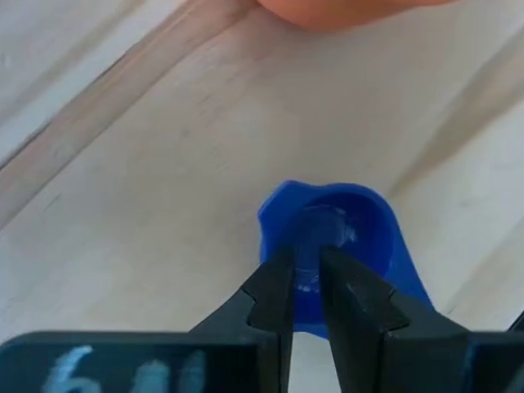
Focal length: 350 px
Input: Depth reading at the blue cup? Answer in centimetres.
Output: 13.7 centimeters.
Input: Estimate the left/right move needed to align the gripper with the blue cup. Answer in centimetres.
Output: Around 1.2 centimeters right.
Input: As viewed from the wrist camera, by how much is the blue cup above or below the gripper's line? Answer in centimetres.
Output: 0.3 centimeters up in the wrist view.
